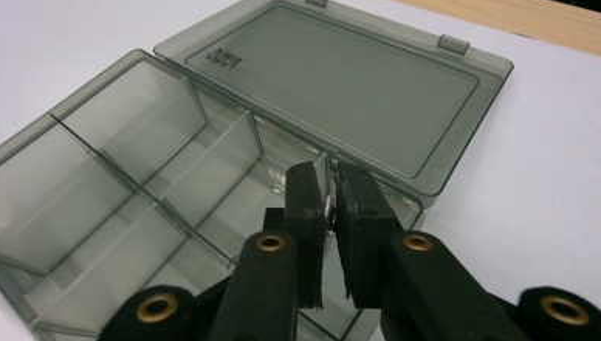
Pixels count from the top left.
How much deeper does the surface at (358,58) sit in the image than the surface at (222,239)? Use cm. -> 6.3 centimetres.
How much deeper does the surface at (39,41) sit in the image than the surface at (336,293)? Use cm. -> 13.4 centimetres.
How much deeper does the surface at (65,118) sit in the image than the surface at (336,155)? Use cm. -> 3.1 centimetres.
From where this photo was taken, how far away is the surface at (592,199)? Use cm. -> 17.9 centimetres.
